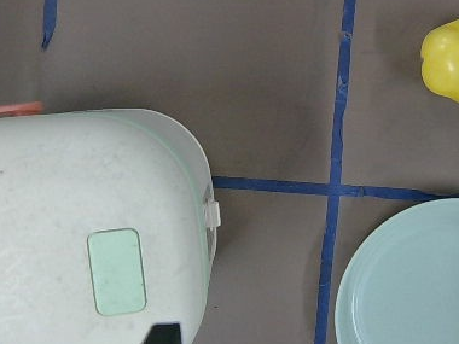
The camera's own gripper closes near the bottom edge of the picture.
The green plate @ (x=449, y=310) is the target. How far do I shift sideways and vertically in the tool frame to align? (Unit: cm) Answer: right 11.2; down 13.3
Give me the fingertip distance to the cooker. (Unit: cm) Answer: 19.5
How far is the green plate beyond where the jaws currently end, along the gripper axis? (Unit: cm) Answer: 32.2
